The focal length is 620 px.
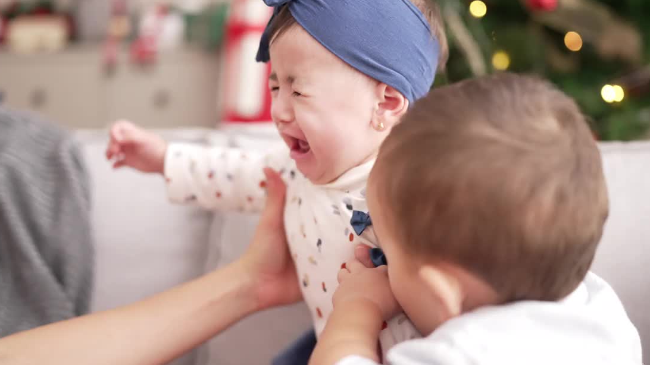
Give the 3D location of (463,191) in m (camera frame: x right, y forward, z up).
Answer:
(0.12, 0.53, -0.01)

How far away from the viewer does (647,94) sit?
220 centimetres

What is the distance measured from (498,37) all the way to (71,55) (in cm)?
210

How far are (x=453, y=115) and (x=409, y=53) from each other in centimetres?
31

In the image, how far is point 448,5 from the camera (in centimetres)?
215

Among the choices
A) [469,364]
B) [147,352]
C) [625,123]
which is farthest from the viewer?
[625,123]

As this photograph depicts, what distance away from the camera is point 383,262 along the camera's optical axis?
2.42 ft

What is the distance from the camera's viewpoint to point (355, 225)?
2.49 feet

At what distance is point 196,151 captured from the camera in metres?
1.09

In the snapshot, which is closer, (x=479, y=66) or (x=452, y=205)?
(x=452, y=205)

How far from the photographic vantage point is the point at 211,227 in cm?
125

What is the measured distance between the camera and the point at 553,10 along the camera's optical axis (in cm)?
210

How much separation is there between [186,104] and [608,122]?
2.00m

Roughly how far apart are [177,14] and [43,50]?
27.4 inches

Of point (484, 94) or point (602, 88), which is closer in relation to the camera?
point (484, 94)

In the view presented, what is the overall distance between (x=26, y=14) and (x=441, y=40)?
2.90 m

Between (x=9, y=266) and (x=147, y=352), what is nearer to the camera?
(x=147, y=352)

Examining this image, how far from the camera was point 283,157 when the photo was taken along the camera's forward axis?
3.37ft

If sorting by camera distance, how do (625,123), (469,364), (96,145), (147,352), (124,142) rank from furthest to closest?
(625,123) > (96,145) > (124,142) > (147,352) > (469,364)

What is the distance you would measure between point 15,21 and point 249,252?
280 cm

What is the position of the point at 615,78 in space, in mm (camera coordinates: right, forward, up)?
(1052, 2200, 376)

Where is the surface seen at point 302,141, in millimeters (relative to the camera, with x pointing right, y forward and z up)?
(-32, 877, 59)

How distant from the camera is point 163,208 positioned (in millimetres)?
1249
